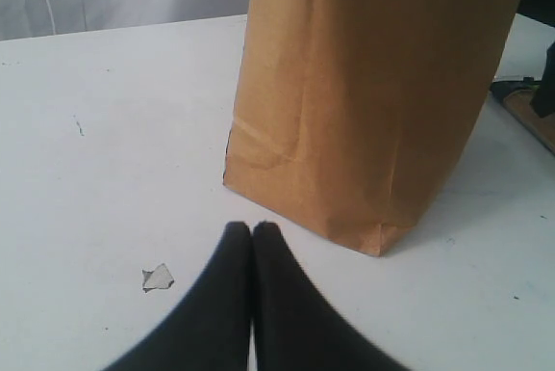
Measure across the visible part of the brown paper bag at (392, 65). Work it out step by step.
Physical size ≈ 15.6 cm
Opposite edges: (248, 16), (485, 97)
Size in the image = sqrt((485 - 248)^2 + (97 - 16)^2) = 250 px
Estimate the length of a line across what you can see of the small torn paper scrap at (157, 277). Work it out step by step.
Physical size ≈ 1.9 cm
Opposite edges: (142, 283), (170, 274)
Size in the image = sqrt((170 - 142)^2 + (283 - 274)^2) = 29 px
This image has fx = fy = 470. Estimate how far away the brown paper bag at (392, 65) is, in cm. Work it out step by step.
Distance = focal length * physical size / size in the image = 470 * 15.6 / 250 = 29.3 cm
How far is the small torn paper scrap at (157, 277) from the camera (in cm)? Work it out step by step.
Distance = focal length * physical size / size in the image = 470 * 1.9 / 29 = 30.8 cm
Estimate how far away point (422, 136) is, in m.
0.299
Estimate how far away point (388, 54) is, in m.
0.263
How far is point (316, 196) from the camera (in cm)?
32.9
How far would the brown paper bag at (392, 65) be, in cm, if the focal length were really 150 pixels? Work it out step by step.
Distance = focal length * physical size / size in the image = 150 * 15.6 / 250 = 9.4 cm
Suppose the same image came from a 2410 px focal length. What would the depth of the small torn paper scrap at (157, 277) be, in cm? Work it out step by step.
Distance = focal length * physical size / size in the image = 2410 * 1.9 / 29 = 157.9 cm
